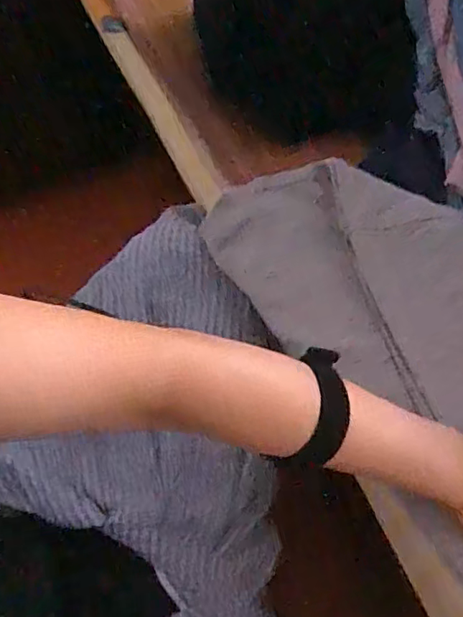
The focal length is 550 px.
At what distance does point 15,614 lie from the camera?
1.728 feet

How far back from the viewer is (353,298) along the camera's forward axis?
0.501 metres

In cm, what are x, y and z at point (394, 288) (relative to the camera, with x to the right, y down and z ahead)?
(14.8, -1.5, 49.6)

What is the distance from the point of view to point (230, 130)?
3.259ft

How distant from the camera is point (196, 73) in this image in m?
0.896

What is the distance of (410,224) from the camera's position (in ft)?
1.672

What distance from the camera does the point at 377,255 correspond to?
0.510 m

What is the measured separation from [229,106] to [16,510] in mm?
715

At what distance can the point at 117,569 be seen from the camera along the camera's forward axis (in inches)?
22.30

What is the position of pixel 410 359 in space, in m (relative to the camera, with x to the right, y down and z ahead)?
(0.154, 0.046, 0.466)

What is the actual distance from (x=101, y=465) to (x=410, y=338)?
301 mm

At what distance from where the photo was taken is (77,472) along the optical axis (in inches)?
19.91

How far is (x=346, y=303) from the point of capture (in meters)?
0.500

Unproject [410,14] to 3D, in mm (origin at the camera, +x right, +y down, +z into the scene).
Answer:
(214, -343, 665)
